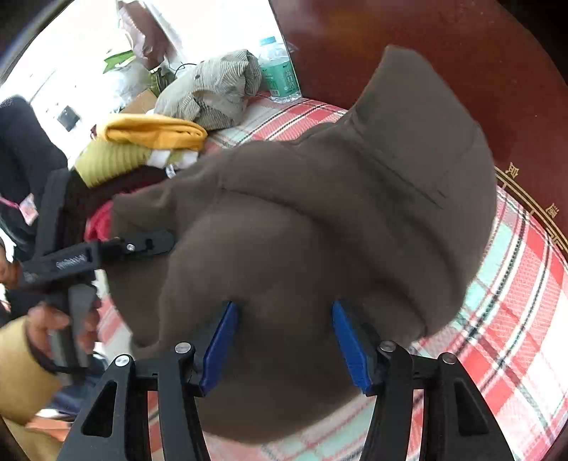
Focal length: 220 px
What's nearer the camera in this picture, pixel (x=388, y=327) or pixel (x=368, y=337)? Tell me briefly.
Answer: It looks like pixel (x=368, y=337) is nearer.
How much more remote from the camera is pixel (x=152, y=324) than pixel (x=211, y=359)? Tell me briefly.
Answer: Roughly 0.056 meters.
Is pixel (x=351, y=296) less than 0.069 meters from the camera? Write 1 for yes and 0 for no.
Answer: 0
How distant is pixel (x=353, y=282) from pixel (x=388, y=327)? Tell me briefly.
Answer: About 0.034 meters, straight-line.
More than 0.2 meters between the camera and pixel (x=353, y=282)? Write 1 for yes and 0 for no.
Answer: 0
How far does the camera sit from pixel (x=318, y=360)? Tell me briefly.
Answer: The depth is 0.108 meters.
